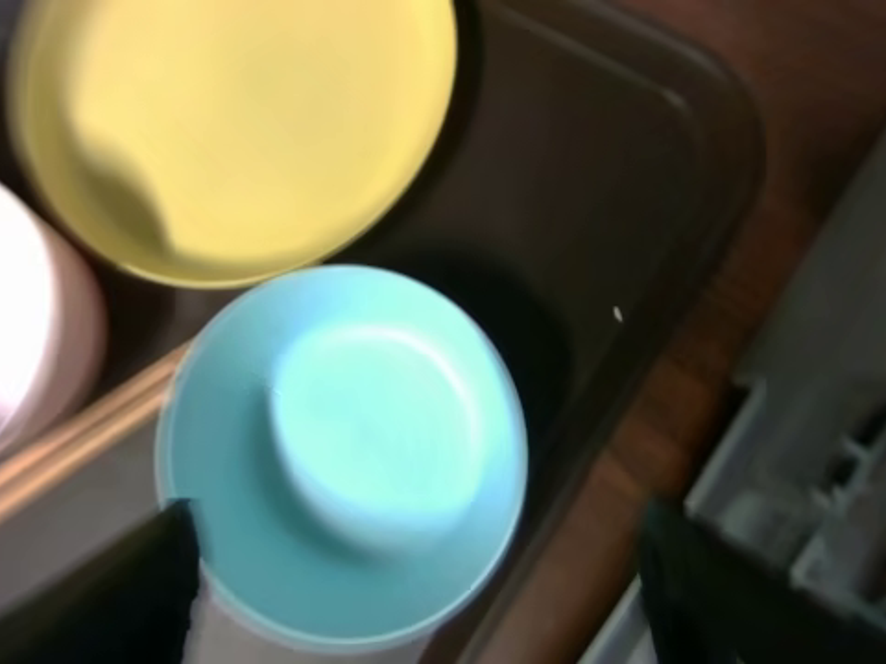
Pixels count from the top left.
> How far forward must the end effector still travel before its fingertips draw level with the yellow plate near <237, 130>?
~19 centimeters
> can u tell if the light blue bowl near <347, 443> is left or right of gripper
left
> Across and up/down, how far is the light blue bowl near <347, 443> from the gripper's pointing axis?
left 2 centimeters, down 6 centimeters
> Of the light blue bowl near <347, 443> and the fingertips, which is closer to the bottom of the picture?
the fingertips
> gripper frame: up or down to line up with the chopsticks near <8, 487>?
down
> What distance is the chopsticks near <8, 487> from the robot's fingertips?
~23 centimeters
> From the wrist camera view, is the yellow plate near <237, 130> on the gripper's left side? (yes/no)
yes
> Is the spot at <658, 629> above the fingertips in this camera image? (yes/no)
no
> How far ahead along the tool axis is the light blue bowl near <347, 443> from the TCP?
~12 centimeters
